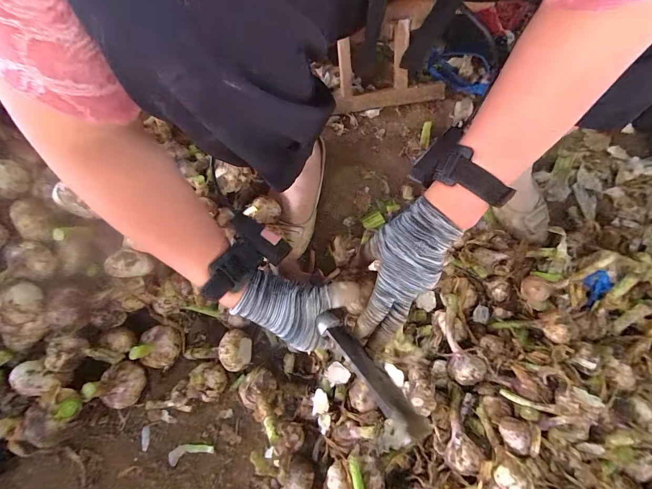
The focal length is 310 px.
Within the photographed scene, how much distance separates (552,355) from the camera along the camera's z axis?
0.425 metres

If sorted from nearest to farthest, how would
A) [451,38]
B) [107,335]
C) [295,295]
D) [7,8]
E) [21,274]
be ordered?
[7,8] → [295,295] → [21,274] → [107,335] → [451,38]

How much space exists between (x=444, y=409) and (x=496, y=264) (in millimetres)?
236

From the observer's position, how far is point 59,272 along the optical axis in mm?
416

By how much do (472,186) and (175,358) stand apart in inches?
19.19

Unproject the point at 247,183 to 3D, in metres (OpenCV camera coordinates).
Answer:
(-0.125, -0.097, 0.495)

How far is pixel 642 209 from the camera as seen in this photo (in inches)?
21.41

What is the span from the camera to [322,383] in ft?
1.573

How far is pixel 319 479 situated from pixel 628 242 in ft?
2.065

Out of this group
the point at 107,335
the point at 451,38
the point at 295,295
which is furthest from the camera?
the point at 451,38

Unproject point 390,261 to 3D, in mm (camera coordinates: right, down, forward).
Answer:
(65, 16, 307)

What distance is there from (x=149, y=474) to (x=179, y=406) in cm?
11.8

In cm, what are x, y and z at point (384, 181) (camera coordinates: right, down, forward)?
(10.9, -11.7, 57.5)

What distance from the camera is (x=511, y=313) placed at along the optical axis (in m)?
0.483

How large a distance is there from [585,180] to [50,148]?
29.76 inches

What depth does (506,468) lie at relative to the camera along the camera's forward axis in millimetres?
368

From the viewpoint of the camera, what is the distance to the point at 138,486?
45.8 cm

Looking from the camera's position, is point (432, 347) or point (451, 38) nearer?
point (432, 347)

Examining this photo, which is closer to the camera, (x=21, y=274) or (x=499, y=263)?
(x=21, y=274)

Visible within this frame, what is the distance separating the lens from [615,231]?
52.9 cm

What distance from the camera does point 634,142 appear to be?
61.2 cm

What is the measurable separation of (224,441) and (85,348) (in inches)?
9.61

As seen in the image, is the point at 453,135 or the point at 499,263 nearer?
the point at 453,135
